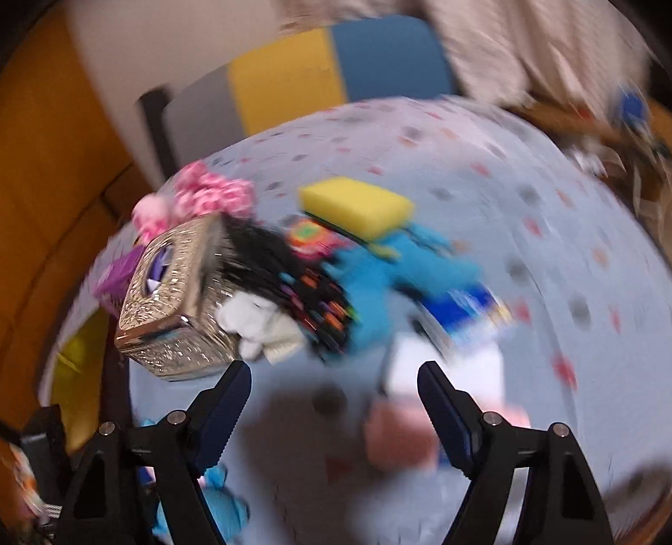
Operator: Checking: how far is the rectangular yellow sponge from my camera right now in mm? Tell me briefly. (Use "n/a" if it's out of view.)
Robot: 236mm from the camera.
